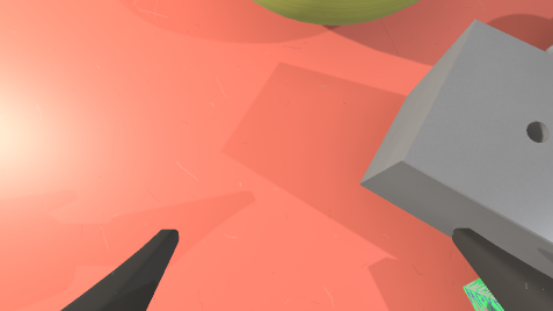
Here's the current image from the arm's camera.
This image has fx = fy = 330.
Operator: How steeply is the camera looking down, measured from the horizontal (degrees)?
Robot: 79
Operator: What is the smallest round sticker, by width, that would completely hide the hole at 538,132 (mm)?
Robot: 7
